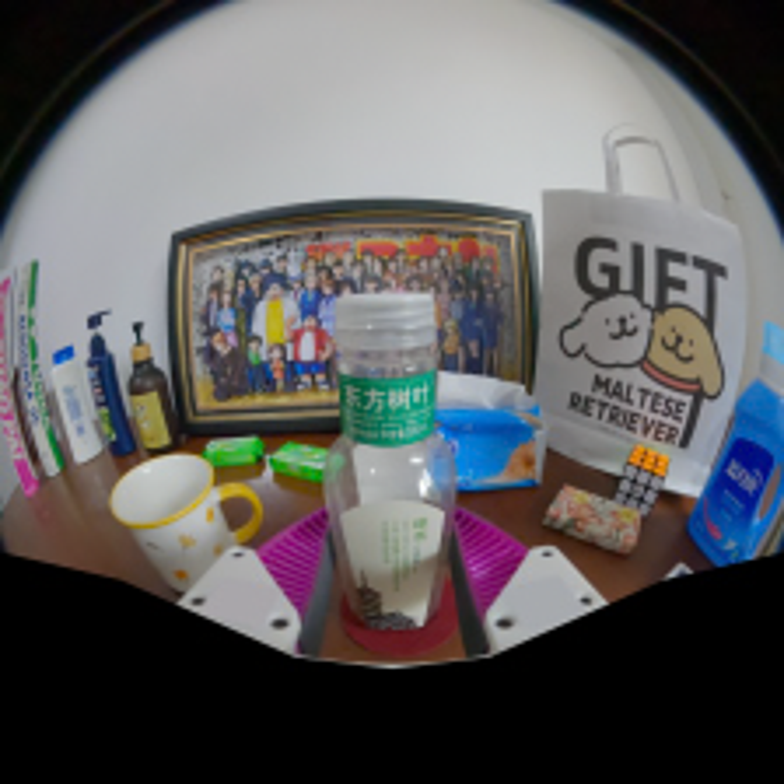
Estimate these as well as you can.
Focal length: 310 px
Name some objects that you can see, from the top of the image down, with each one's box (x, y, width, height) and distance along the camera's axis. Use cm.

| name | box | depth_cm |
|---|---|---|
| framed group photo | [168, 200, 371, 234] | 41.1 |
| clear plastic bottle | [326, 294, 129, 336] | 10.4 |
| dark pump bottle | [130, 322, 48, 133] | 33.2 |
| blue tissue pack | [434, 406, 112, 84] | 31.0 |
| green snack packet | [203, 438, 59, 28] | 35.7 |
| green snack packet | [270, 441, 59, 42] | 34.2 |
| white mug | [108, 455, 154, 137] | 19.8 |
| floral pouch | [542, 486, 98, 67] | 20.1 |
| purple plastic basket | [256, 508, 73, 112] | 9.8 |
| purple plastic basket | [455, 508, 73, 108] | 10.0 |

